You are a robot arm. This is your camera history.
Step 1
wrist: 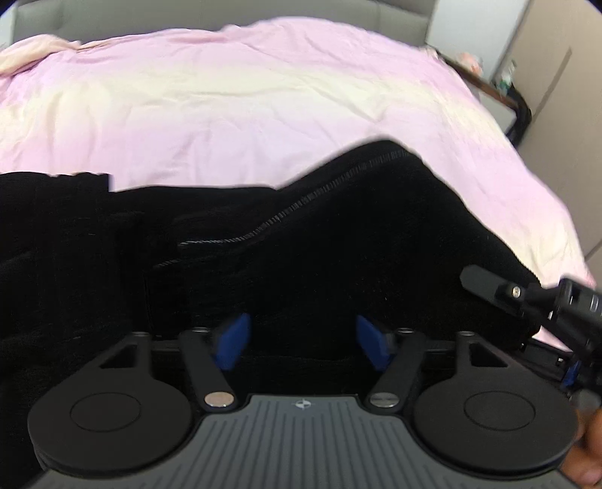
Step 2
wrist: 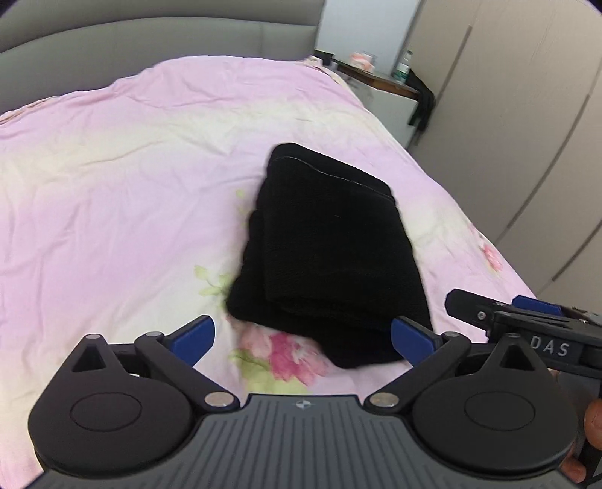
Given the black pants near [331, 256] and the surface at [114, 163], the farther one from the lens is the surface at [114, 163].
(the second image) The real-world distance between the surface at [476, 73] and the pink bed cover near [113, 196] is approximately 191.9 centimetres.
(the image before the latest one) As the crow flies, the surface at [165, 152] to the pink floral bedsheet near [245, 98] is 19.3 centimetres.
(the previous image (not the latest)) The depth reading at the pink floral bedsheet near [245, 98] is 41.1 centimetres.
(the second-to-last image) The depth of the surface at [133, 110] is 32.9 centimetres.
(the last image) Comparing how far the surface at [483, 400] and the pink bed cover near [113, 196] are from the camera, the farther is the pink bed cover near [113, 196].
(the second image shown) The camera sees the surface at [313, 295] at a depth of 25.3 centimetres.
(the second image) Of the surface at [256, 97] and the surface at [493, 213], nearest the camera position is the surface at [256, 97].
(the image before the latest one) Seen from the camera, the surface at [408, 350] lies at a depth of 8.8 centimetres.
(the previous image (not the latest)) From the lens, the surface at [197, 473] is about 3.9 centimetres away.
